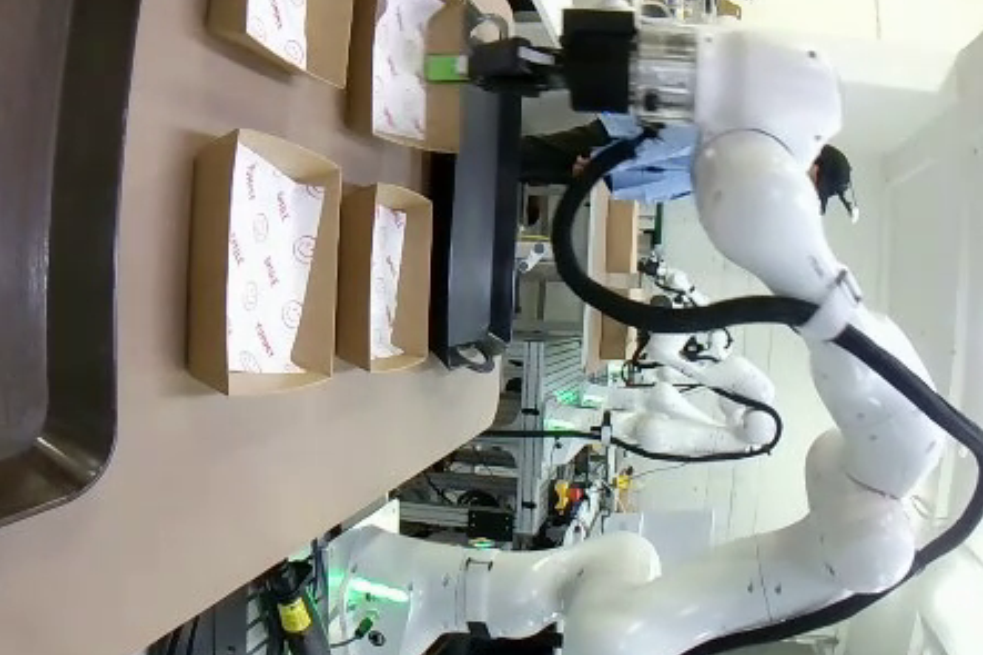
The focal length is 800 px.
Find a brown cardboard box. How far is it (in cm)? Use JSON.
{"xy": [362, 214], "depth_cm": 58.2}
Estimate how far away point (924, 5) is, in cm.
393.1
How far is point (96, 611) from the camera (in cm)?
35.2
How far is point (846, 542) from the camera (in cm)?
77.0
